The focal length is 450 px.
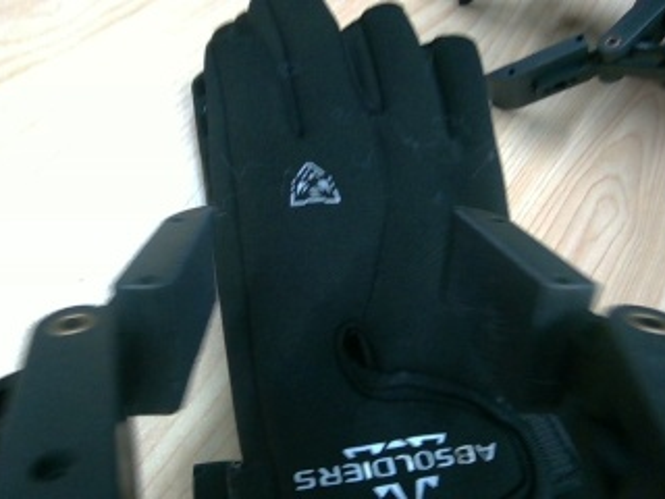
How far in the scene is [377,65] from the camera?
0.599 ft

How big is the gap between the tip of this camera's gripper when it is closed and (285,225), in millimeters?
38

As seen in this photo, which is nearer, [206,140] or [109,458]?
[109,458]

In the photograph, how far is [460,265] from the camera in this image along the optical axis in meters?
0.101

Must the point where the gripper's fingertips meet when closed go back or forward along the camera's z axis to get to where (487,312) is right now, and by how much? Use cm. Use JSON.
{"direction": "back", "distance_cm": 2.0}

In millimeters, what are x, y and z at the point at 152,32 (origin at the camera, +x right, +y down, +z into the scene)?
(-78, -95, 191)

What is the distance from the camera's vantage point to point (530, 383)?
81 mm

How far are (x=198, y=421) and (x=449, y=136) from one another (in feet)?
0.439

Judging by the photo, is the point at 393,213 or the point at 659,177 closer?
the point at 393,213

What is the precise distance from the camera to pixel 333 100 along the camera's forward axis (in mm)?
170

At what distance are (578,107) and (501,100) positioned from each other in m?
0.056

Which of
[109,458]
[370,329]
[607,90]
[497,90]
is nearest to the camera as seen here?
[109,458]

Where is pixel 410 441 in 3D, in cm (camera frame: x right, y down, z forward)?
(1.9, 4.8, 11.4)

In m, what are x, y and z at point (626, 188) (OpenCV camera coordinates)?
(0.139, -0.029, 0.222)

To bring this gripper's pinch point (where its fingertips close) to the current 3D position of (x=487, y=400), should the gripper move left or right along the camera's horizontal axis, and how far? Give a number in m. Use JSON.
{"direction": "right", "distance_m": 0.039}

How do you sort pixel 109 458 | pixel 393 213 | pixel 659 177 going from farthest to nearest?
1. pixel 659 177
2. pixel 393 213
3. pixel 109 458

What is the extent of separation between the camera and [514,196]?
0.201m

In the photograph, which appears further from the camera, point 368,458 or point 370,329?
point 370,329

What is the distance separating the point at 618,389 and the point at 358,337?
7.1 centimetres

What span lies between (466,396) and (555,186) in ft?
0.422

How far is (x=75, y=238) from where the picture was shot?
0.465 ft

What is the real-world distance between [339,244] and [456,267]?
4.8cm

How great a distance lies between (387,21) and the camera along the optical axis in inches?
7.49

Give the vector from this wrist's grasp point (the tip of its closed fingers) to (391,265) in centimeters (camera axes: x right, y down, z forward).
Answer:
(1.6, 0.3, 3.2)

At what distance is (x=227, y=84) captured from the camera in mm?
169

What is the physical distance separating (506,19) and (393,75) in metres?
0.128

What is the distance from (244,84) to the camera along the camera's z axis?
0.169 meters
